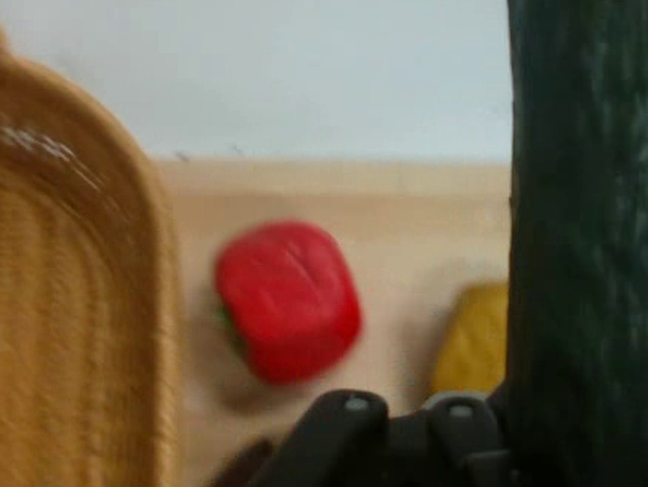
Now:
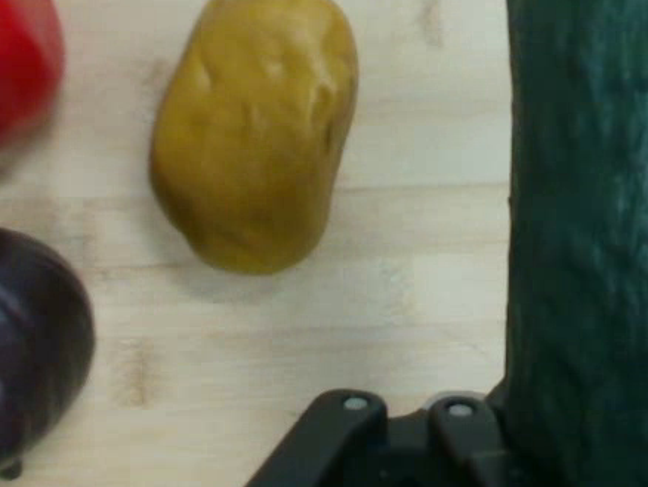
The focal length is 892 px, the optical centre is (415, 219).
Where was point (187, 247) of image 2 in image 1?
hidden
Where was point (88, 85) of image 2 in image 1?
[369, 339]
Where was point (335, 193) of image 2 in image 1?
hidden
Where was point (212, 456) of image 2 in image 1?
out of view
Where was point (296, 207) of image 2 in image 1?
hidden
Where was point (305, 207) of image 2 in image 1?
hidden
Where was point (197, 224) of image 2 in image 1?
hidden
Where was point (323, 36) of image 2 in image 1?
hidden
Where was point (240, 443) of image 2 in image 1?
out of view
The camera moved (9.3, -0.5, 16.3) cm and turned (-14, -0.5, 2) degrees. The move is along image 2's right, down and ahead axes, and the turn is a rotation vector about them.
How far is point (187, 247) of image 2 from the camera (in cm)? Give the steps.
Match in image 1: hidden, so can't triangulate
Depth ~ 30.9 cm
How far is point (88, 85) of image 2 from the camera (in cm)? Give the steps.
Match in image 1: (369, 339)
Lens distortion: small
Without the rotation = (369, 339) rotated by (14, 0.5, -2) degrees = (377, 121)
Disparity in x = 377 - 88 = 289 px
Pixels from centre = 377 - 415 = -38 px
Depth = (focal length * move right - pixels from centre * move ahead) / disparity = (892 * 9.3 - (-38) * 16.3) / 289 = (8295.6 - (-619.4)) / 289 = 8915 / 289 = 30.8 cm
